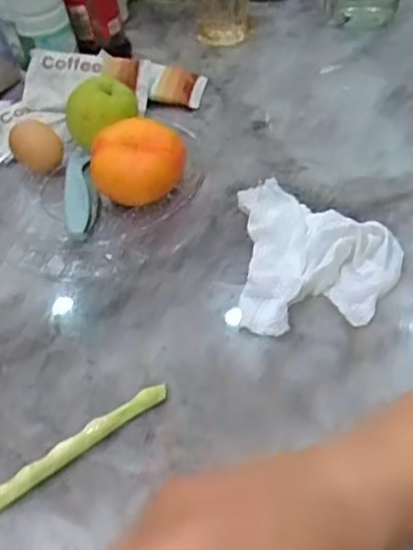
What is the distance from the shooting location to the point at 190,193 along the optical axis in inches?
21.76

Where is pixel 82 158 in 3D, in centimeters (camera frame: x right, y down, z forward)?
(-10.7, -10.2, 59.0)

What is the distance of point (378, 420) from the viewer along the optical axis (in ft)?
0.881

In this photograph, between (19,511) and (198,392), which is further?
(198,392)

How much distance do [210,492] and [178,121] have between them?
1.525 feet

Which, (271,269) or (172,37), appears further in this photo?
(172,37)

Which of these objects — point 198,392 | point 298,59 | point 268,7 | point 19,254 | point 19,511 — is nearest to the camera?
point 19,511

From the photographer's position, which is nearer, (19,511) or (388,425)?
(388,425)

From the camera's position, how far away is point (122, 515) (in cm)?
36.1

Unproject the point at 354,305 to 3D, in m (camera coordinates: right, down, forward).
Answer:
(0.103, 0.022, 0.442)

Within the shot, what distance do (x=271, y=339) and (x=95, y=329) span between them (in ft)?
0.411

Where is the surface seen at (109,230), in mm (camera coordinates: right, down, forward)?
(-75, -35, 527)

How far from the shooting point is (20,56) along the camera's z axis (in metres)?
0.703

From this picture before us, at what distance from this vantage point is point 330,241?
459 millimetres

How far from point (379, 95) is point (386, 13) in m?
0.175

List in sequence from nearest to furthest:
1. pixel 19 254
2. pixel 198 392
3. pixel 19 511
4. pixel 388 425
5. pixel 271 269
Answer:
pixel 388 425
pixel 19 511
pixel 198 392
pixel 271 269
pixel 19 254

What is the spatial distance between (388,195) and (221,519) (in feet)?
1.236

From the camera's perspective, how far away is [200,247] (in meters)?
0.508

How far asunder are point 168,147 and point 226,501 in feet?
1.213

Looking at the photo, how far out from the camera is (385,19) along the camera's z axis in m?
0.764

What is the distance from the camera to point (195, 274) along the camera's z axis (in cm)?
48.9

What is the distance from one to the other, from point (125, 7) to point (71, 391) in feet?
1.816

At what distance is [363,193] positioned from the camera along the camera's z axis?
0.530 meters
